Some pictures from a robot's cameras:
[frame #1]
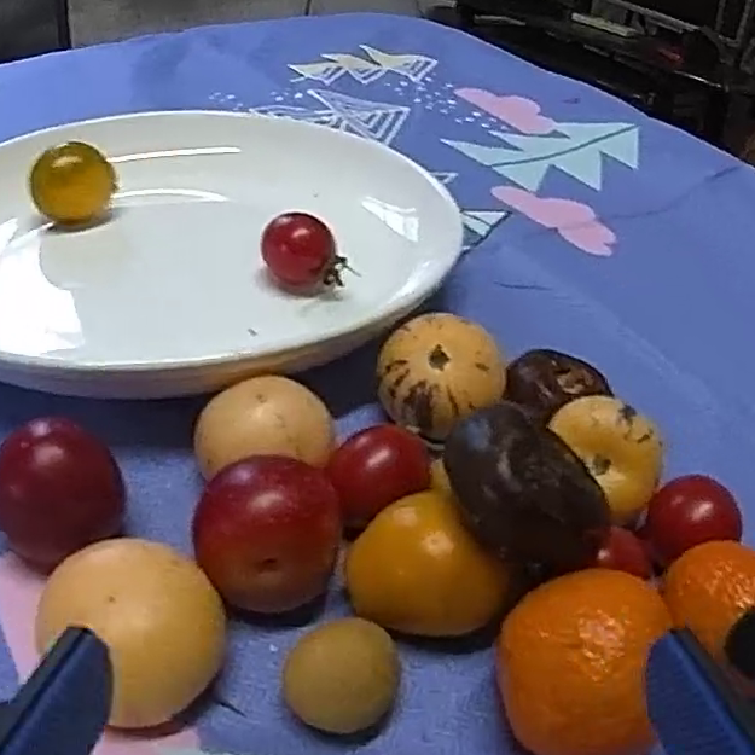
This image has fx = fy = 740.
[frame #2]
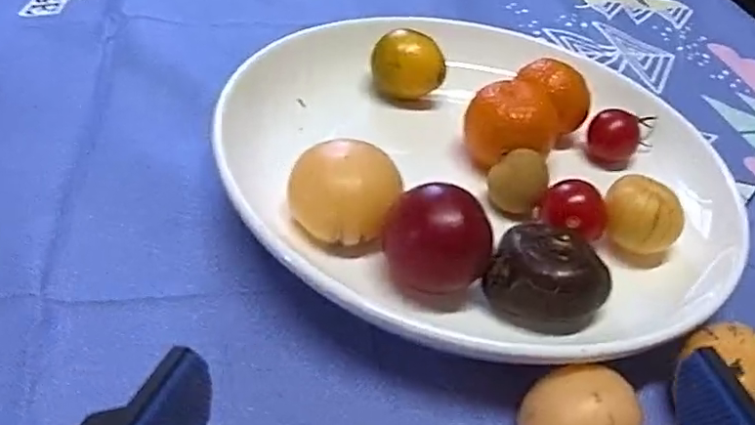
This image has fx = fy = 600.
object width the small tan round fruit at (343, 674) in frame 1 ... 2.7 cm
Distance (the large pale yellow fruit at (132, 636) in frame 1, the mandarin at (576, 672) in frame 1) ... 9.5 cm
